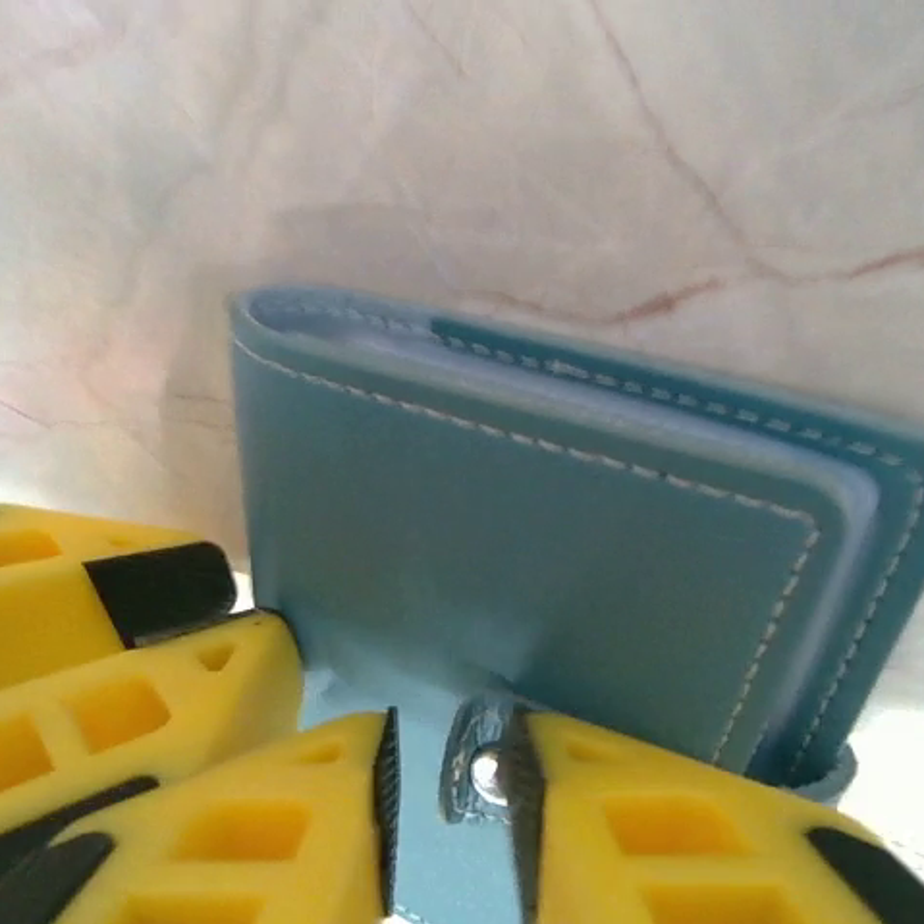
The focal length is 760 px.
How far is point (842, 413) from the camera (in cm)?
7.5
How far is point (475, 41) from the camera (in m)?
0.07
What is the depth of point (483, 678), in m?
0.10
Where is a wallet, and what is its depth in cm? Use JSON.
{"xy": [679, 558], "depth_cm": 7.4}
